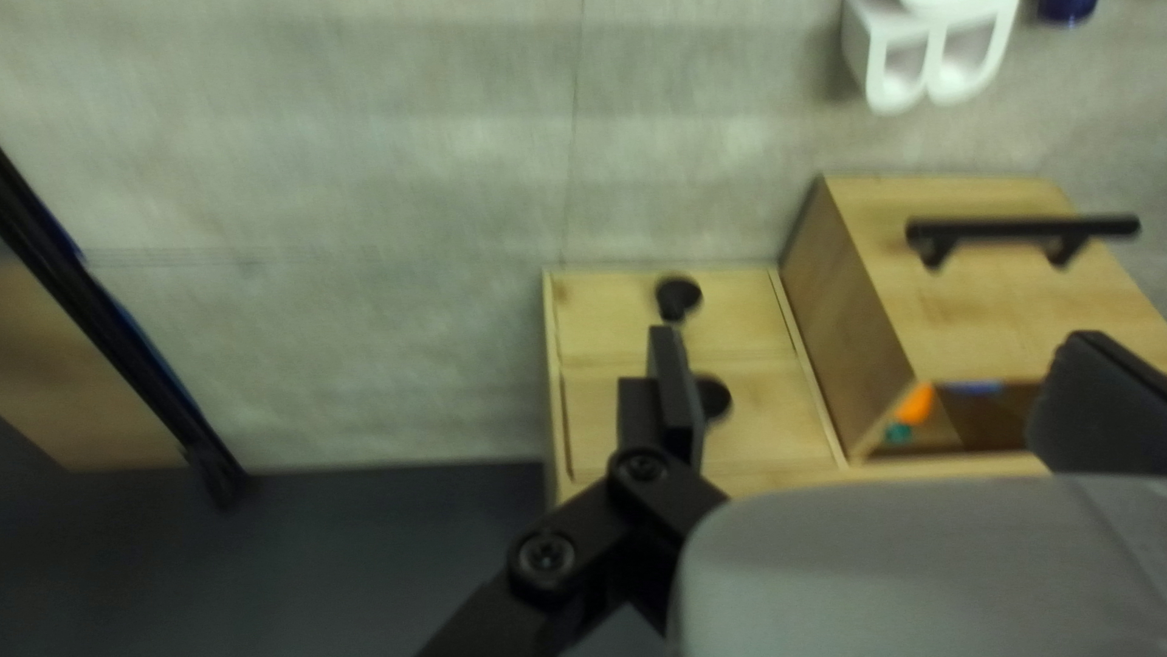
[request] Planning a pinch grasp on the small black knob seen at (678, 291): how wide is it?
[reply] From the image, the width of the small black knob seen at (678, 291) is estimated at 3 centimetres.
